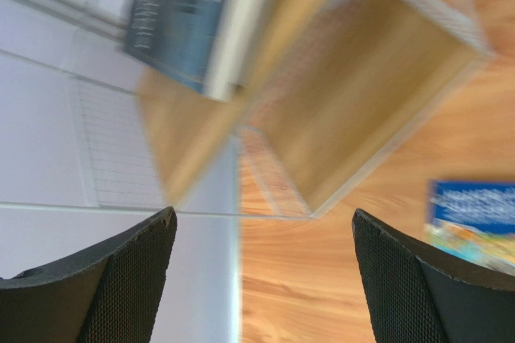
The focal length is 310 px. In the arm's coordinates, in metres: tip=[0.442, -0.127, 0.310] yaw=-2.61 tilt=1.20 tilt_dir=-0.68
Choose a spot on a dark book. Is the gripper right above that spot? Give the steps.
Dark book: pixel (169, 36)
Going straight down, the gripper lands at: (428, 228)
Offset right in the picture ≈ -0.123 m
Offset up in the picture ≈ 0.159 m
Picture right, in the arm's axes = (cos(yaw), sin(yaw)) = (cos(-2.61), sin(-2.61)) = (-0.862, -0.507)
Picture up, in the arm's axes = (-sin(yaw), cos(yaw)) = (0.507, -0.862)
Move = offset right × picture right + offset up × picture up = -0.123 × (-0.862, -0.507) + 0.159 × (0.507, -0.862) = (0.187, -0.075) m
Goal = tip + move = (0.442, -0.127) + (0.187, -0.075) = (0.629, -0.202) m
Length of the move = √(0.187² + (-0.075)²) = 0.201 m
Lined up (within 0.02 m)? 0.201 ≥ 0.02, so no
